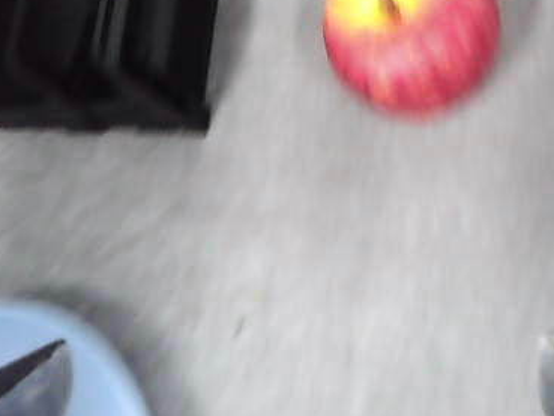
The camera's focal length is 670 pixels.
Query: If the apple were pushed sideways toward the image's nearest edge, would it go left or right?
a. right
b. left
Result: a
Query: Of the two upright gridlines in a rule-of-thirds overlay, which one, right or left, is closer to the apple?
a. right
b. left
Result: a
